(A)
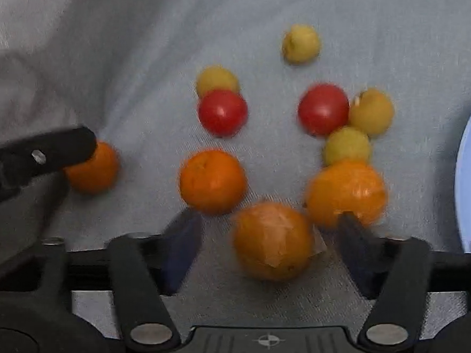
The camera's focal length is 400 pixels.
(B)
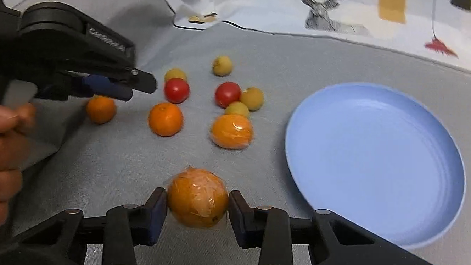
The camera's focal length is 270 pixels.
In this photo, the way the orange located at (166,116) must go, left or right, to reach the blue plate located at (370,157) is right.
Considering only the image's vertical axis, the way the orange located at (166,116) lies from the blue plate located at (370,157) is up.
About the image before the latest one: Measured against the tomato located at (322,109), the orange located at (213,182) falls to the left in the image.
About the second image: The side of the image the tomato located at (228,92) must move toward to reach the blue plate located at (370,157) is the right.
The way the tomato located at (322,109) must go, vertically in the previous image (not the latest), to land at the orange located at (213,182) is down.
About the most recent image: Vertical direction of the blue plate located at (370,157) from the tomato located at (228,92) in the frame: down
